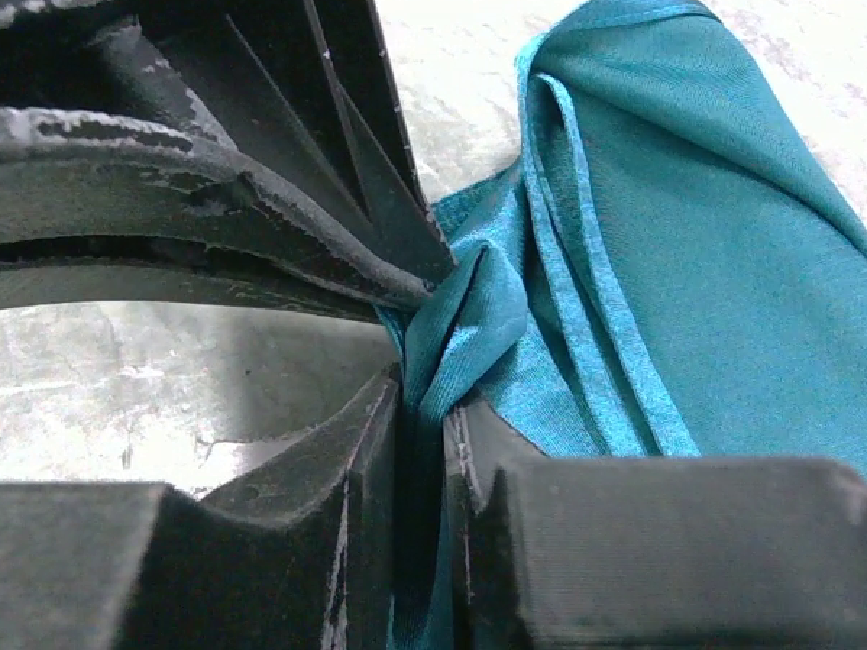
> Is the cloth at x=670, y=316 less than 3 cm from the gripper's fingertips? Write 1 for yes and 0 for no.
0
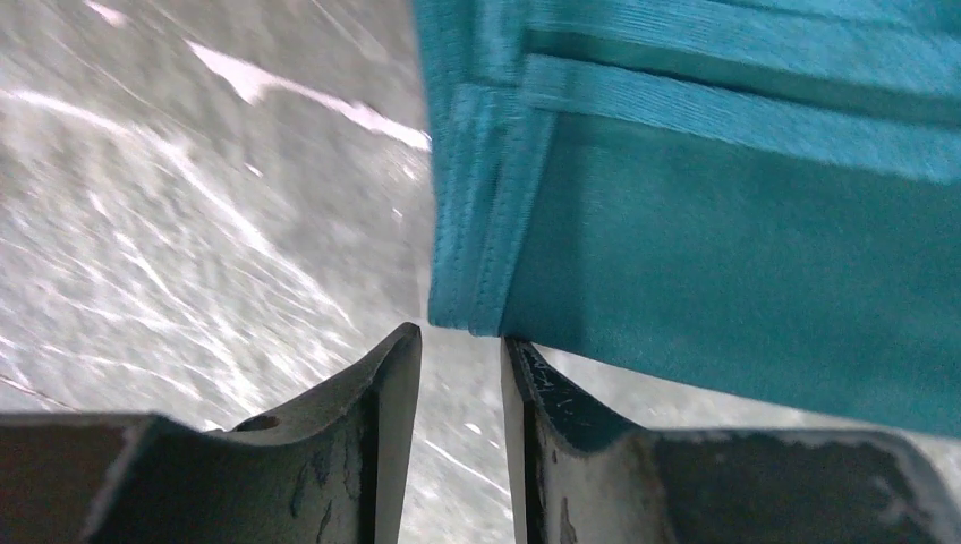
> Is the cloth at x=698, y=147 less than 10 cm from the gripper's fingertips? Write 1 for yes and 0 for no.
1
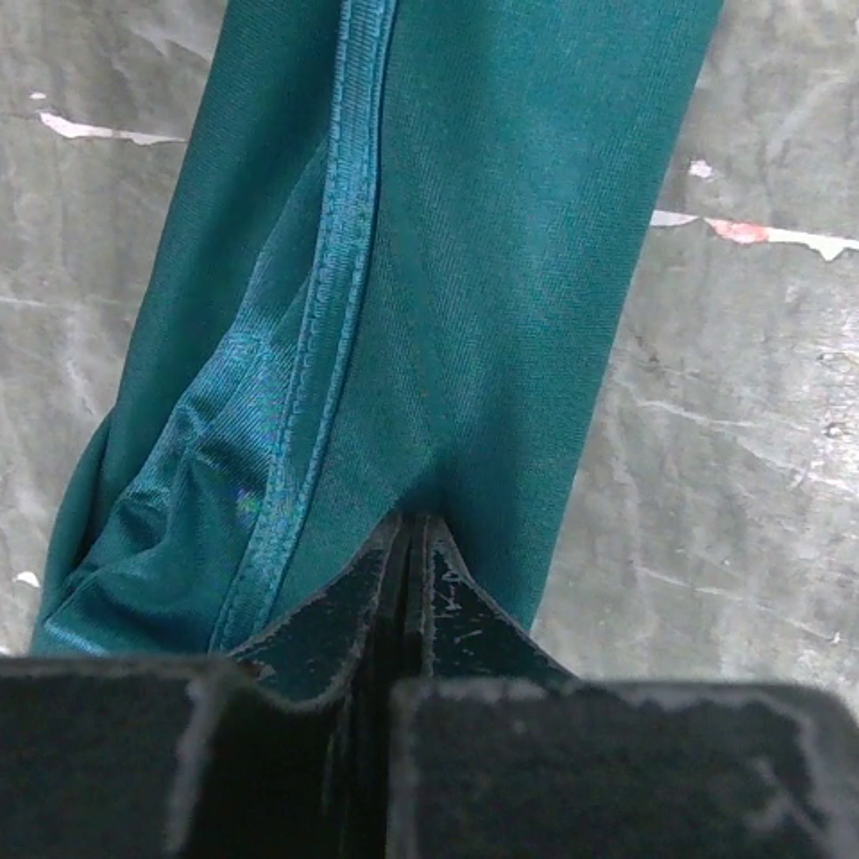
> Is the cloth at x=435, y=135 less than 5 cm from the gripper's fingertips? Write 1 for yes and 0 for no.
0
